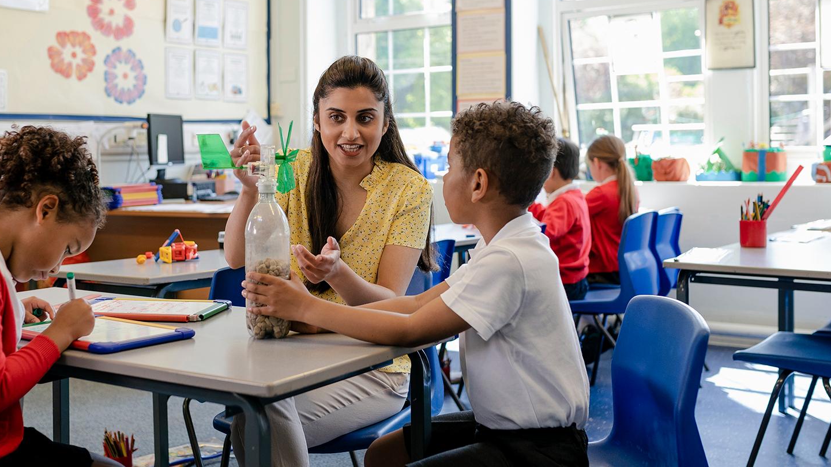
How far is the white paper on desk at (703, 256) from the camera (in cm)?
299.0
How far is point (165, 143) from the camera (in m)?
5.547
